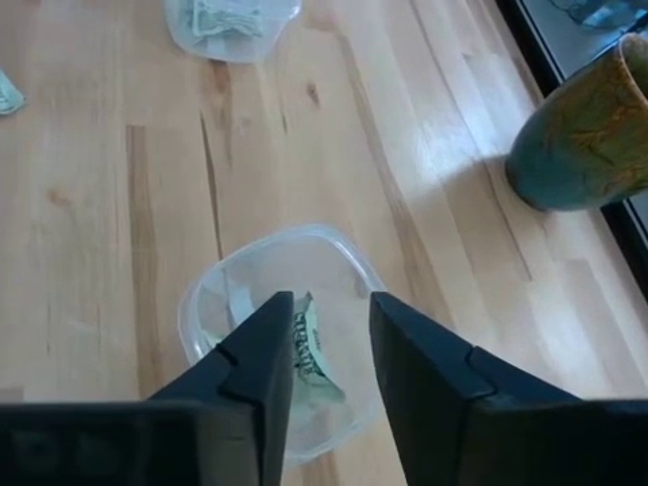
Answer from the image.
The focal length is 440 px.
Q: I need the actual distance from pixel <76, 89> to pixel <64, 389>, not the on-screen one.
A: ~15.8 cm
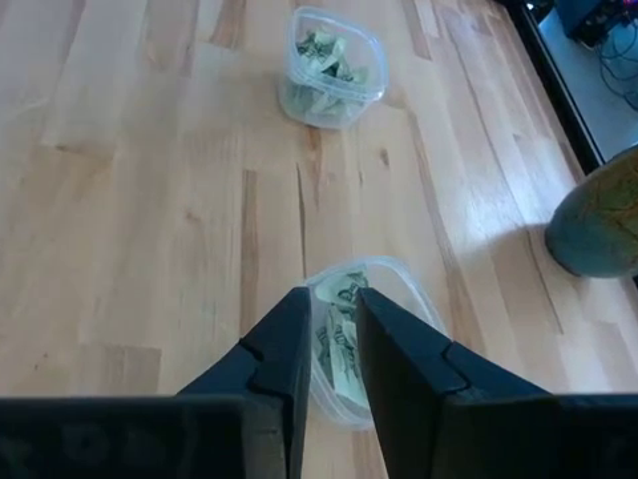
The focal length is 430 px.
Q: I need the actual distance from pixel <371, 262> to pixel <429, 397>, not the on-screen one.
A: ~18.6 cm
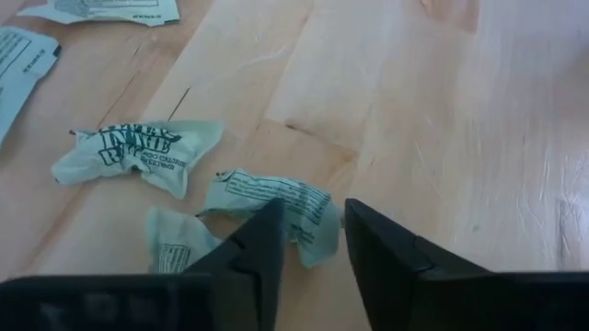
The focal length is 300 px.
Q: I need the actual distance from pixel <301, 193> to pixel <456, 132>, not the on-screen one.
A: ~8.0 cm
